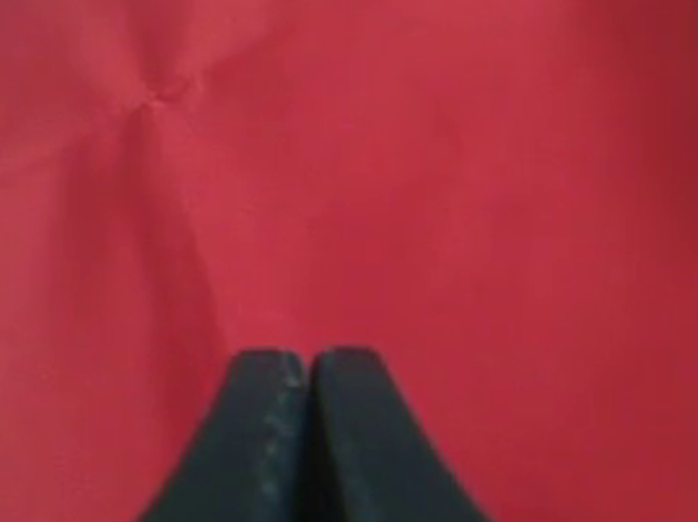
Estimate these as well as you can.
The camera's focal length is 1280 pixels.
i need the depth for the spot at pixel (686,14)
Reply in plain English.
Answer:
That's 372 mm.
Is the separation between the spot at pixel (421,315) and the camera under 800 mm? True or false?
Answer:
true
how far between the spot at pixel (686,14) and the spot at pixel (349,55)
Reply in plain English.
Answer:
Just about 112 mm.
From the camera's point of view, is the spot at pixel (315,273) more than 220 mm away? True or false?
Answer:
true
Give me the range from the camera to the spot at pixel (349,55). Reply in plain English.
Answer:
I'd estimate 424 mm.
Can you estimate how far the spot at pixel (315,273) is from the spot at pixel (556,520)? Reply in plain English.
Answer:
roughly 106 mm
